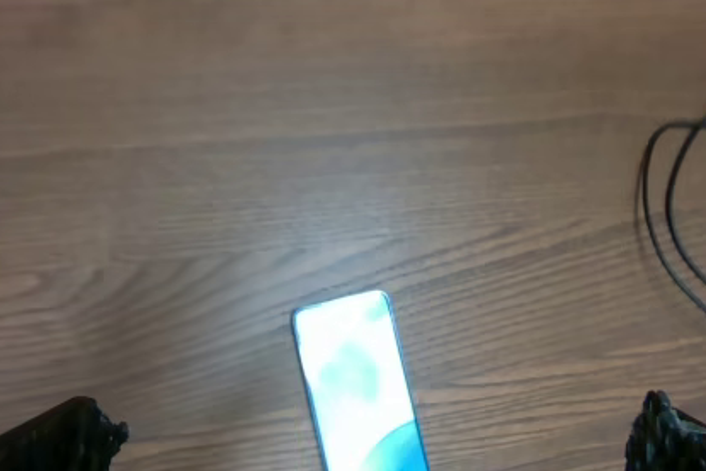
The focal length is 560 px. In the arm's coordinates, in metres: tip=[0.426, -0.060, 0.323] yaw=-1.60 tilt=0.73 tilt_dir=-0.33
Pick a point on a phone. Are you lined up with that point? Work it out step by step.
Phone: pixel (344, 327)
Where the gripper would land if it went straight down: (259, 380)
Error right in the image ≈ 0.061 m
Error up in the image ≈ 0.040 m
Image right, in the arm's axes = (cos(yaw), sin(yaw)) = (cos(-1.60), sin(-1.60)) = (-0.029, -1.000)
Image up, in the arm's axes = (-sin(yaw), cos(yaw)) = (1.000, -0.029)
Move = error right × image right + error up × image up = 0.061 × (-0.029, -1.000) + 0.040 × (1.000, -0.029) = (0.038, -0.062) m
Goal = tip + move = (0.426, -0.060) + (0.038, -0.062) = (0.464, -0.122) m
Length of the move = √(0.038² + (-0.062)²) = 0.073 m
Lined up (within 0.02 m)? 0.073 ≥ 0.02, so no
